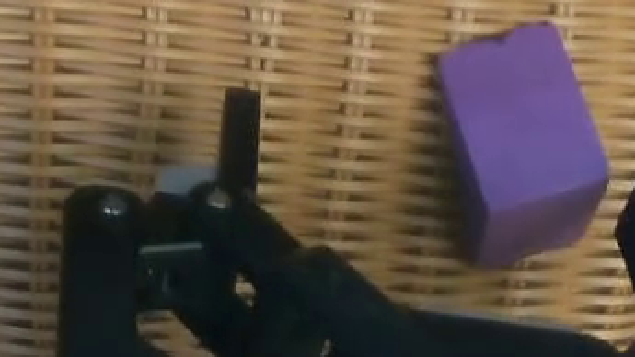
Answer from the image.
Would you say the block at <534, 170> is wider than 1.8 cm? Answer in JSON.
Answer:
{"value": true}
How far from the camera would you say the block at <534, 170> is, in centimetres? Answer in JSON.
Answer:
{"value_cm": 26.0}
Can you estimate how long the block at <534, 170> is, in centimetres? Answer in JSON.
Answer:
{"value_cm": 5.4}
